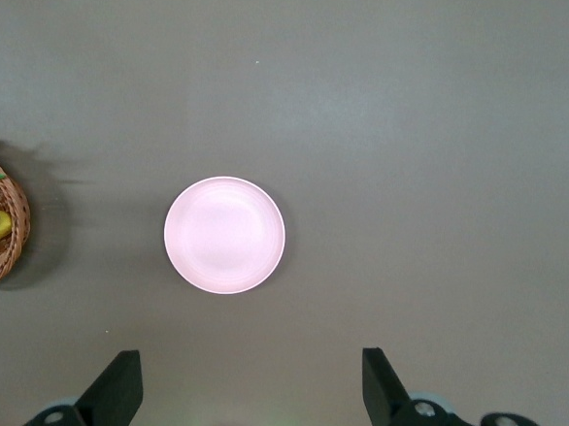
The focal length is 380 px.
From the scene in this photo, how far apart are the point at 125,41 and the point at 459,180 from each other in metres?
0.591

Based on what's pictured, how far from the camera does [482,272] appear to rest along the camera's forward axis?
2.214ft

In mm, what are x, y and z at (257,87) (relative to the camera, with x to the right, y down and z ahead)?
(-43, -201, 606)

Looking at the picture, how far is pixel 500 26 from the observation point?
0.611 metres

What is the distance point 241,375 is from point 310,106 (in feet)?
1.612

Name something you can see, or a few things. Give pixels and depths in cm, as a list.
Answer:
- pink plate [224, 234]: 63.1 cm

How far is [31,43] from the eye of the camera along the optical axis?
1.891 feet

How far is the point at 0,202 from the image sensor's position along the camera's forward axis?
590 millimetres

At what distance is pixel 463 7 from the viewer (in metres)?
0.604

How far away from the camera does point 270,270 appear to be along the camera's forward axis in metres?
0.632

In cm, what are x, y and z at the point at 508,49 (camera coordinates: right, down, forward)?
(36.3, -26.5, 61.7)

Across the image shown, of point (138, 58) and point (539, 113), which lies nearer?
point (138, 58)

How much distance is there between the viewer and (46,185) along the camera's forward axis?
0.610 metres

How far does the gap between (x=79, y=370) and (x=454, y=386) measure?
0.699 meters

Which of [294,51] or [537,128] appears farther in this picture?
[537,128]

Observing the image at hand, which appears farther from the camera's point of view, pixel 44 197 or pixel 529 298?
pixel 529 298

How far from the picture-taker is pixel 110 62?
0.587 m

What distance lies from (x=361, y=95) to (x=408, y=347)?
0.458 meters
